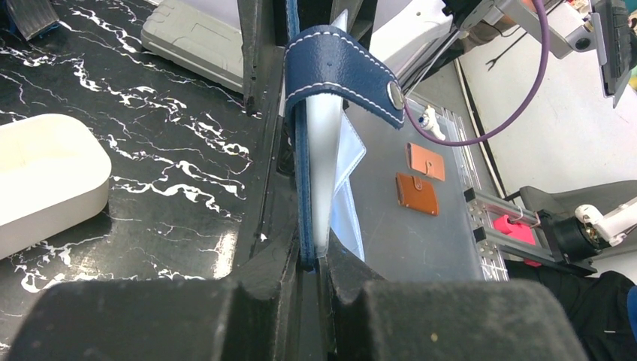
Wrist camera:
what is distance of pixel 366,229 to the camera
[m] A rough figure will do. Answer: About 0.60 meters
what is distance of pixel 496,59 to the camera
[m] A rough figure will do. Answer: About 2.98 meters
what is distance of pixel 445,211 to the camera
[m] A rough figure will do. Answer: About 0.74 meters
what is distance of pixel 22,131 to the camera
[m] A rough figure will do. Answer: About 0.34 meters
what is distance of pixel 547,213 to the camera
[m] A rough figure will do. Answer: About 0.89 meters
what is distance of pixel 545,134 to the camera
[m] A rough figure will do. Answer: About 2.31 meters
